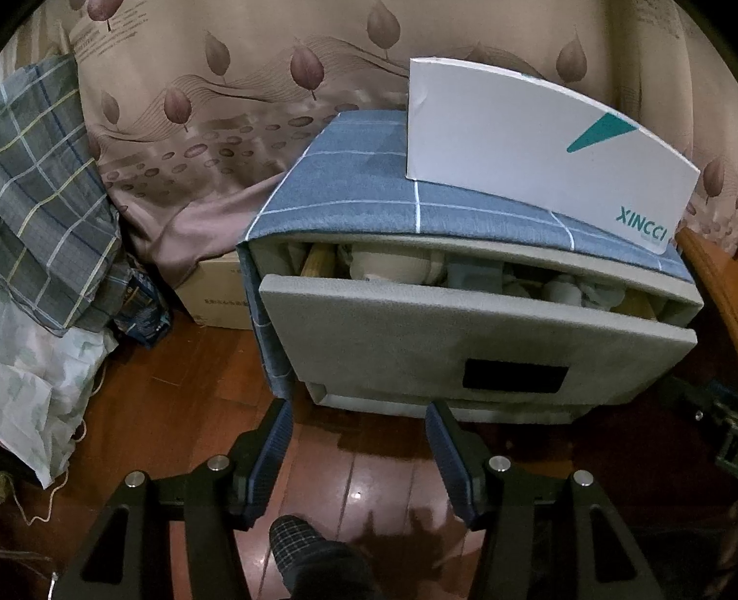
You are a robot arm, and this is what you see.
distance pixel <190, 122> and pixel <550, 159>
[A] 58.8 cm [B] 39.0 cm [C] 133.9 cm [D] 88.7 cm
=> A
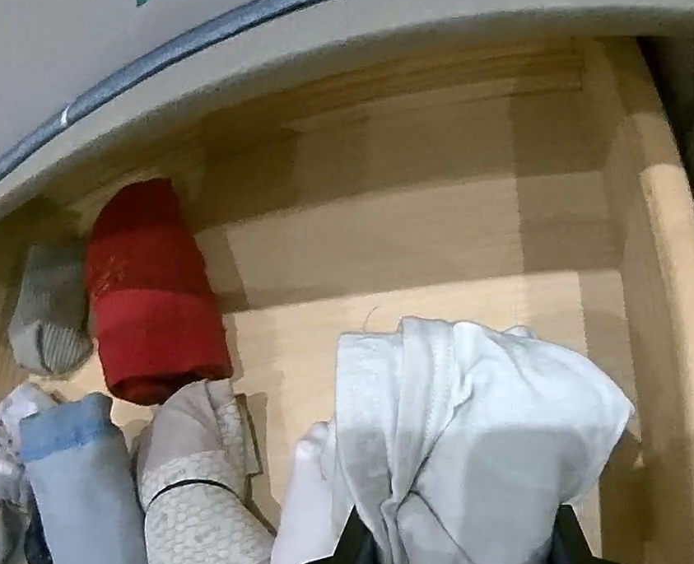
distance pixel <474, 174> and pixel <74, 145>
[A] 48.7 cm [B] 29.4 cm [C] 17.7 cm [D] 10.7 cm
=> C
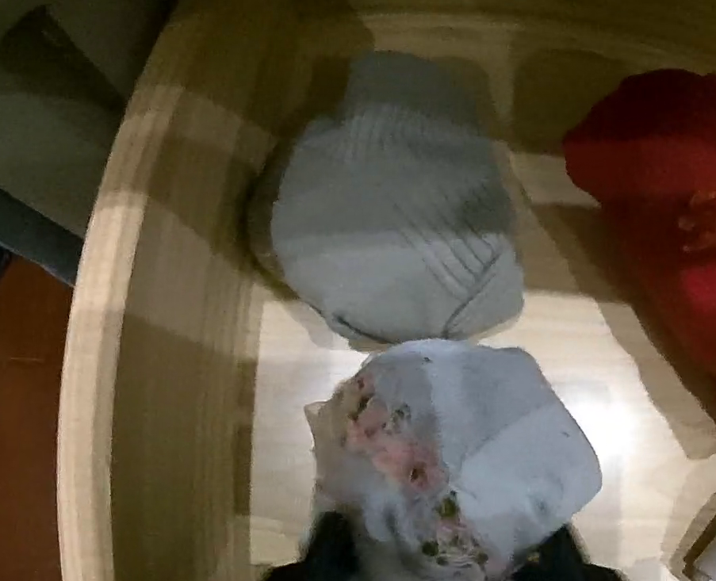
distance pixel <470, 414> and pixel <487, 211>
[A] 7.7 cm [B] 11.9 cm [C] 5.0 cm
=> C
